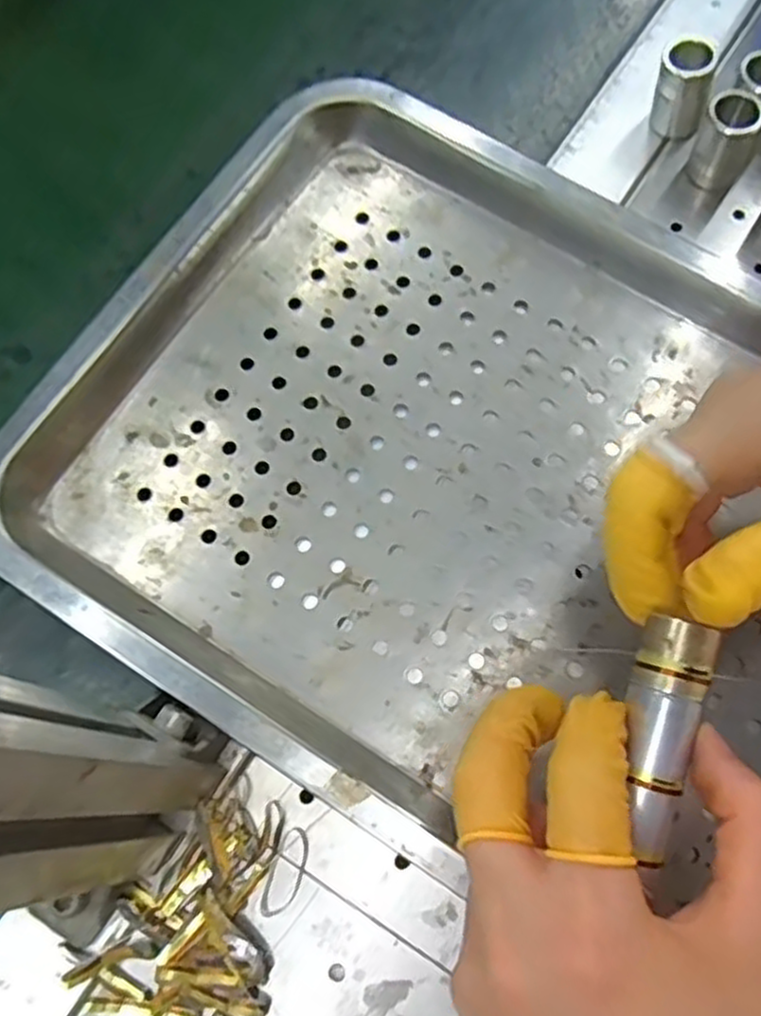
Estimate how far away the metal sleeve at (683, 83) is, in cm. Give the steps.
Edges: (694, 37), (671, 142)
Physical size: about 4.6 cm
Size in the image = sqrt((694 - 671)^2 + (142 - 37)^2) = 107 px
Focal length: about 750 px
Distance = focal length * physical size / size in the image = 750 * 4.6 / 107 = 32.2 cm
